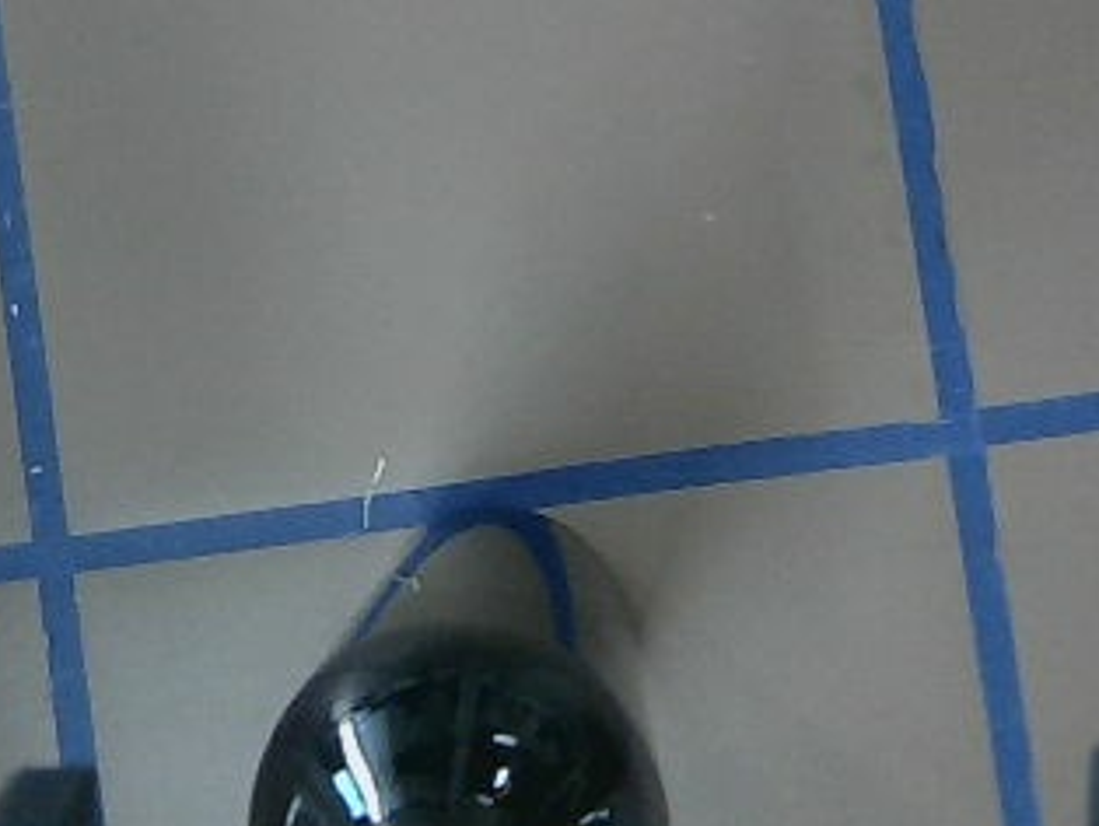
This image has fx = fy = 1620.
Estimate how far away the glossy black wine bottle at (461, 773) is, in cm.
27.0
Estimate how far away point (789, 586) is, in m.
0.418
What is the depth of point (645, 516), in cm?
42.2
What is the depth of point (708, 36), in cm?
42.5
